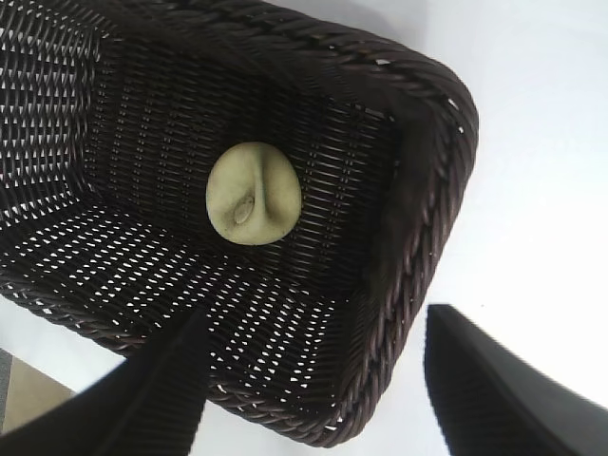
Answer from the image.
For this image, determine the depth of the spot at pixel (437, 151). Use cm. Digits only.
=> 18.9
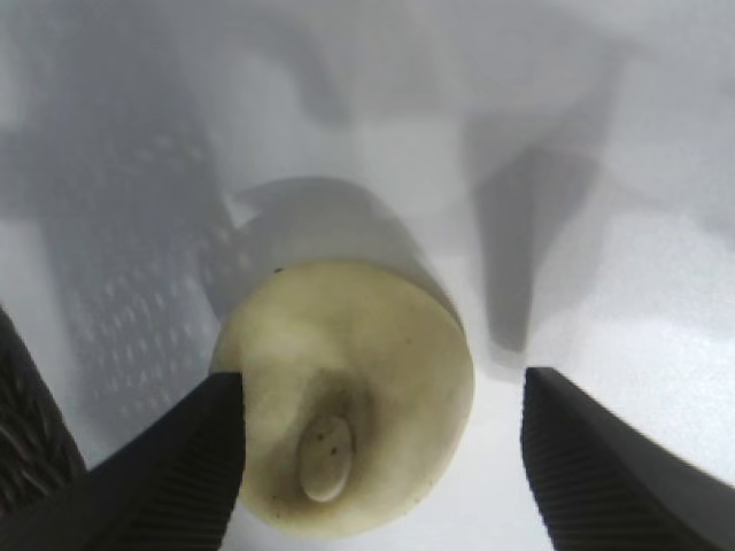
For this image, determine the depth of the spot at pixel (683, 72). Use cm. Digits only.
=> 11.6
